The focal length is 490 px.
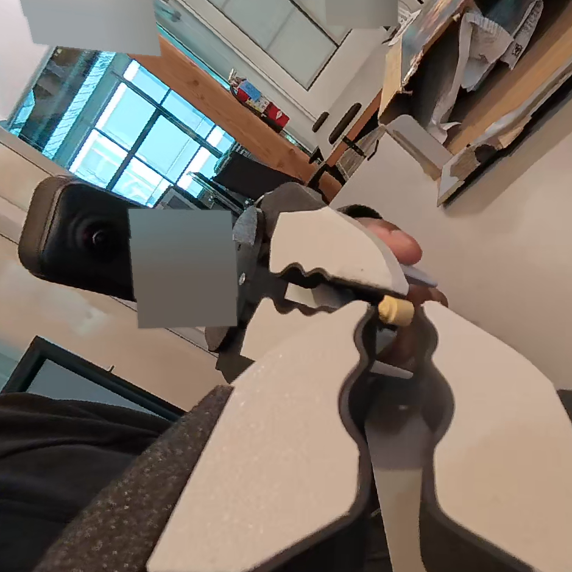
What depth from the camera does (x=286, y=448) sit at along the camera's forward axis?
0.081 metres

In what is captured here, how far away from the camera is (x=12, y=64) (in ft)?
13.891

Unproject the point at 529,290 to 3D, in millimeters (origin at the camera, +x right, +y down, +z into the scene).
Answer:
(128, 2, 235)

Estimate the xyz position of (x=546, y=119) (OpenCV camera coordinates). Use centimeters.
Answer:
(19.0, -11.9, 33.4)

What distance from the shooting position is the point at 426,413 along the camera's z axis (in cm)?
10.3

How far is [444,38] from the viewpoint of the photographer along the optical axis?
47.3 centimetres

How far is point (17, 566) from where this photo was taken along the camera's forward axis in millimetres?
245

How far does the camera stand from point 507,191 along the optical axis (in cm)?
31.8

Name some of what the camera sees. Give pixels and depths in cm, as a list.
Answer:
- pale round peg [395,312]: 13.5 cm

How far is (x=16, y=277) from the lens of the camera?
314.5 cm

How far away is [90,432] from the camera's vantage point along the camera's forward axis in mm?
383
